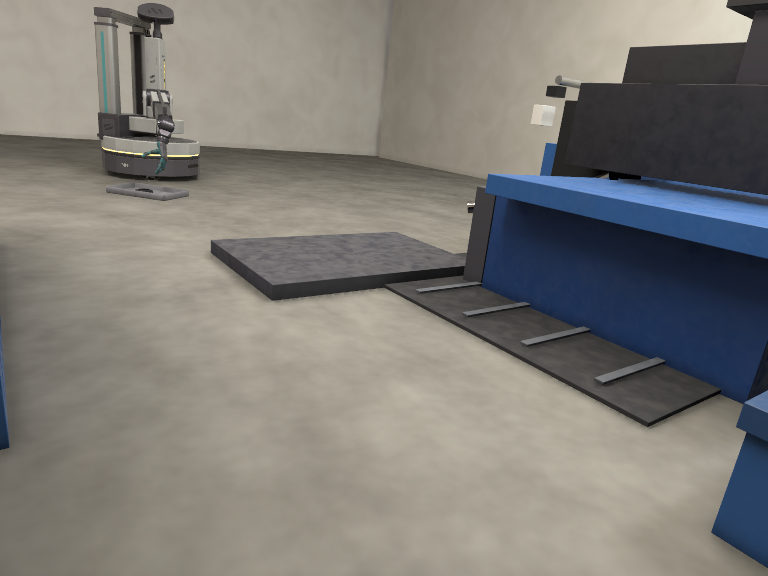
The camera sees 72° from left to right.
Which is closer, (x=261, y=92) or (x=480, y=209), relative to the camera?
(x=480, y=209)

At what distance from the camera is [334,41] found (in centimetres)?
698.5

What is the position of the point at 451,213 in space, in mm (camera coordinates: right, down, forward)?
(437, -482, 3440)

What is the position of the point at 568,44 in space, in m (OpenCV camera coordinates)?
(1.752, -2.312, 5.044)

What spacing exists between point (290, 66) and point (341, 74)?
2.476ft

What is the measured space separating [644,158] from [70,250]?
1.991 meters

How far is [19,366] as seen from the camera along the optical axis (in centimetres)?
104.9

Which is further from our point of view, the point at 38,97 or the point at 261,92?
the point at 261,92

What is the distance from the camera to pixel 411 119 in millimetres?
7022

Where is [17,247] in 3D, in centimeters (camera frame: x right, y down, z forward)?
(-123.4, -13.6, 178.9)

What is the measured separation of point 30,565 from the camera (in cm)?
62.1

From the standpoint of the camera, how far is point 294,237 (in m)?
2.117

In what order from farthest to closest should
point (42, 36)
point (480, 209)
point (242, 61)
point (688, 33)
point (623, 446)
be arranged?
1. point (242, 61)
2. point (42, 36)
3. point (688, 33)
4. point (480, 209)
5. point (623, 446)

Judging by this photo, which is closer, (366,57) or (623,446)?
(623,446)

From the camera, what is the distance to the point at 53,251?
1.788 m

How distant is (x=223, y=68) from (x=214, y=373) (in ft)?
19.989

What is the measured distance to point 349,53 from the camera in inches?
281.82

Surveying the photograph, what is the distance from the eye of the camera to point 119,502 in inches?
28.74

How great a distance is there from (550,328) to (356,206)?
200.4cm

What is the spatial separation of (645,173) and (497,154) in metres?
4.219

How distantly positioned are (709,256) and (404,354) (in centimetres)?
75.3

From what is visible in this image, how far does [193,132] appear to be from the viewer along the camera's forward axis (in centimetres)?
632.3

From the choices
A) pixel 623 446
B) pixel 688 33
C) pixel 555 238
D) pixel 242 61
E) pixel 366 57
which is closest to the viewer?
pixel 623 446
